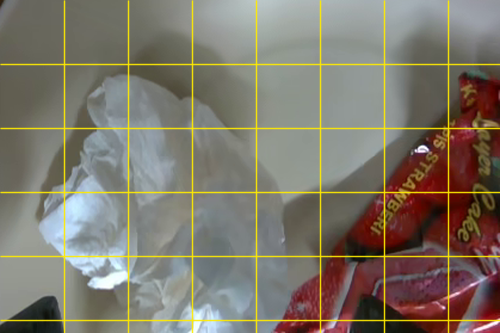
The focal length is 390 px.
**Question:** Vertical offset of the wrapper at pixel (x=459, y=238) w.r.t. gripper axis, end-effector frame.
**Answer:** 0.3 in up relative to the gripper axis.

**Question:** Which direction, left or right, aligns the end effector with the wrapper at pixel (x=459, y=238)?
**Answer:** Should be right.

